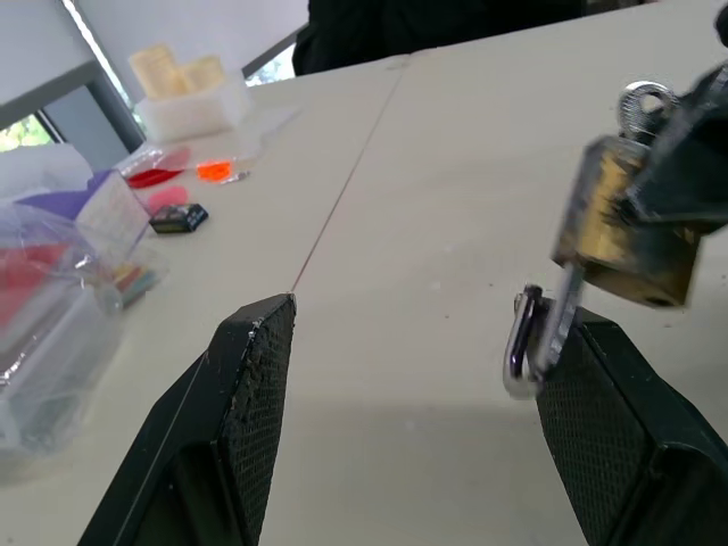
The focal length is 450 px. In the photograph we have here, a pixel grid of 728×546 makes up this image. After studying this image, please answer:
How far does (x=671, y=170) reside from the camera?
0.073 metres

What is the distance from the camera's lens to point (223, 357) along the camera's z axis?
2.74 inches

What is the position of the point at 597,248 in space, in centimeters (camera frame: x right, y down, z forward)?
(3.7, -0.4, 7.1)

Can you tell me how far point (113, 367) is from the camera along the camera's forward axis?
0.880 feet

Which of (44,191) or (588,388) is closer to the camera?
(588,388)

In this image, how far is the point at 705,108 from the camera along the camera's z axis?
0.073 metres

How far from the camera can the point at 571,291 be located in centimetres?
7.4

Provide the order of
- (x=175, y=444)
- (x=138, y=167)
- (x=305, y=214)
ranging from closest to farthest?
(x=175, y=444) → (x=305, y=214) → (x=138, y=167)

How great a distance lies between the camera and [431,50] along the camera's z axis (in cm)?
63.3

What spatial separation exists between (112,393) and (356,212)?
7.81 inches

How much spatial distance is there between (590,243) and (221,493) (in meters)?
0.067

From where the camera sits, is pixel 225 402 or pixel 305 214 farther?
pixel 305 214

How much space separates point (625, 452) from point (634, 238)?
3.3cm

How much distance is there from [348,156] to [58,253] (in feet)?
0.809

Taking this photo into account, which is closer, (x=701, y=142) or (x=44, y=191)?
(x=701, y=142)

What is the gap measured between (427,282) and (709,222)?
18.8 centimetres

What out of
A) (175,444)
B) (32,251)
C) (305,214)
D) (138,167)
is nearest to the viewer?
(175,444)

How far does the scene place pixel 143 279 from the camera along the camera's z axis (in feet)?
1.066

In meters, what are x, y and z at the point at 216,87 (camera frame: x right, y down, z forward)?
(-0.175, -0.225, 0.534)

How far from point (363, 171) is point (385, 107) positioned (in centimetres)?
14.8

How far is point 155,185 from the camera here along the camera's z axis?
461mm

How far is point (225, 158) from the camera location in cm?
48.8

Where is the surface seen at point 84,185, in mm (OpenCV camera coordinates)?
(-206, -66, 330)
